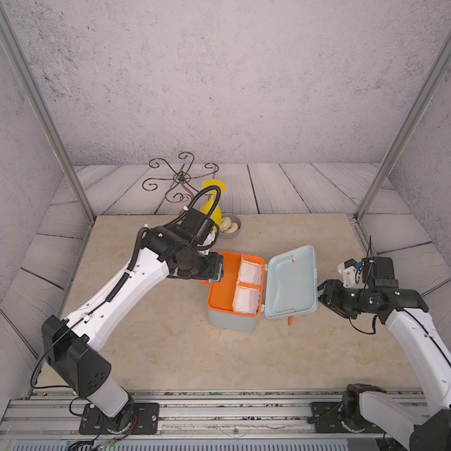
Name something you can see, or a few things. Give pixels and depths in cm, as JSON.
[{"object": "small grey bowl", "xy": [235, 219], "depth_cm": 114.1}]
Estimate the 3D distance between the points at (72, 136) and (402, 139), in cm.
113.2
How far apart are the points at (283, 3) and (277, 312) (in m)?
0.813
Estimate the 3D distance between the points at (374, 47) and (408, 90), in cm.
19.4
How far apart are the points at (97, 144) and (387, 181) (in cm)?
109.1
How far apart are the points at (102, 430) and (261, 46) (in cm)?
110.9
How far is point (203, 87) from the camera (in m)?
0.878
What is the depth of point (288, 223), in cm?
121.4
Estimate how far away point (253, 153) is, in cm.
104.9
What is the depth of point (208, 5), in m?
0.724
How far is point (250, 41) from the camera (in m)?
0.781
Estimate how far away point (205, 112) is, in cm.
93.6
